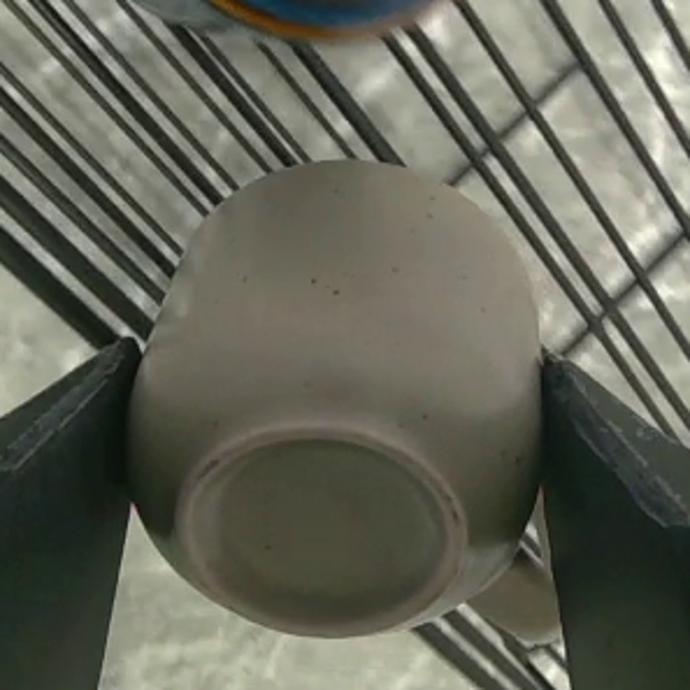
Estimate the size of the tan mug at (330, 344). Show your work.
Actual size ≈ 7.0 cm
Edges: (318, 163), (350, 636)
Size in the image = sqrt((350 - 318)^2 + (636 - 163)^2) = 474 px
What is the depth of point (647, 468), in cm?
9.6
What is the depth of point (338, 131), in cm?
35.1
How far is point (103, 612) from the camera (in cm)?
12.4
